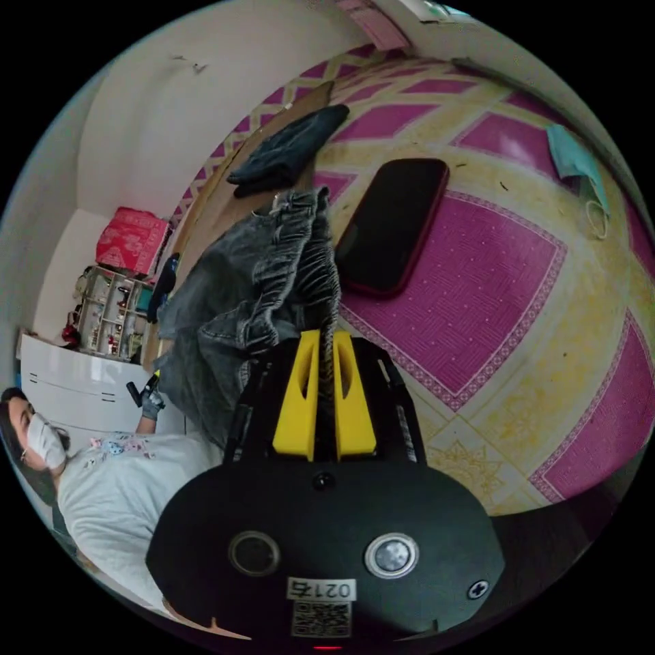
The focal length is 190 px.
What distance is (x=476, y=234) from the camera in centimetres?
18.5

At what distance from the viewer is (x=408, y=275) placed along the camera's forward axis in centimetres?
22.3

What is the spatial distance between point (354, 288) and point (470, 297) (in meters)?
0.150

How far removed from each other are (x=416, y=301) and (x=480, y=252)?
0.106 m

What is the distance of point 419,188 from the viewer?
8.72 inches

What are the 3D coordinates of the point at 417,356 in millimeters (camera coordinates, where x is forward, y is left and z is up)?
(209, -102, -27)

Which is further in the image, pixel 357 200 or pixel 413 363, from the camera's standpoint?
pixel 357 200

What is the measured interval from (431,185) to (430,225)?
71 mm

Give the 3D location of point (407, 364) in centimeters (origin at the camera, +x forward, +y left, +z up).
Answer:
(21.5, -9.2, -3.6)

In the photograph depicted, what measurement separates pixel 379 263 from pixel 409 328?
0.309 ft

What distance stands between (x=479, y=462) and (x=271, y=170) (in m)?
0.680

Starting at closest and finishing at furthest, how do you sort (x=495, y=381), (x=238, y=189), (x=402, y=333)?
1. (x=495, y=381)
2. (x=402, y=333)
3. (x=238, y=189)

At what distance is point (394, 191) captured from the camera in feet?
0.803

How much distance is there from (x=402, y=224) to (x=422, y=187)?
0.255ft

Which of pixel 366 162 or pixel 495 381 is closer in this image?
pixel 495 381

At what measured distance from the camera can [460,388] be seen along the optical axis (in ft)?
0.579

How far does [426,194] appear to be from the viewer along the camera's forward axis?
0.215 metres

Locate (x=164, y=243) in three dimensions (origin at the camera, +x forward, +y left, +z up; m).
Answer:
(2.603, 3.089, 1.680)

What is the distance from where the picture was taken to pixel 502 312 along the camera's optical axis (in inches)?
6.34

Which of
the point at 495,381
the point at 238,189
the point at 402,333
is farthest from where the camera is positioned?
the point at 238,189

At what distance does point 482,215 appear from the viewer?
0.591ft

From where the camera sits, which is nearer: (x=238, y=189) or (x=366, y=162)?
(x=366, y=162)

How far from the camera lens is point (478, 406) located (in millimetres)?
161
